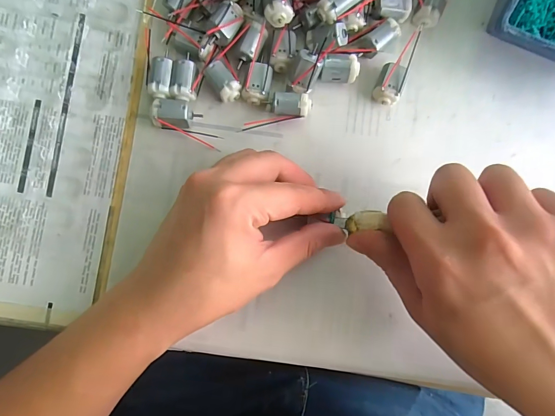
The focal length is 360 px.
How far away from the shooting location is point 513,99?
27.2cm

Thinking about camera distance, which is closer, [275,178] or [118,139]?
[275,178]

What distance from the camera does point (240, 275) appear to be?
19.8 cm

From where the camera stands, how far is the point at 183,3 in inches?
10.04

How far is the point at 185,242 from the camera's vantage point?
0.627 feet

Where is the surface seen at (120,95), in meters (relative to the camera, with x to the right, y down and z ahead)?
(-0.115, -0.083, 0.264)

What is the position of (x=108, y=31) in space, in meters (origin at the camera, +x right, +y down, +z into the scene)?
(-0.126, -0.131, 0.267)

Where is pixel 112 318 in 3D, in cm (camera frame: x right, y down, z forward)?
(-9.3, 6.3, 20.3)

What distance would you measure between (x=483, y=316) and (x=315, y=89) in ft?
0.61

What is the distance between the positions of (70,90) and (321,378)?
1.173 ft

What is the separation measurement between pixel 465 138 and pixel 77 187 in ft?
0.94

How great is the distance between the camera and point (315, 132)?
0.876ft

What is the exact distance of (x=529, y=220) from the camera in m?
0.17

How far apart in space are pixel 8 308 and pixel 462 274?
290 mm

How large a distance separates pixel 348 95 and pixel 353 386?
0.30m

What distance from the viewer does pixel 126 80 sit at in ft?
0.87

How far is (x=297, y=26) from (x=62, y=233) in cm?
22.4

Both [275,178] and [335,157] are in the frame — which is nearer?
[275,178]

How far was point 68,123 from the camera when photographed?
0.26m

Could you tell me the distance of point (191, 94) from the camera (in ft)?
0.82
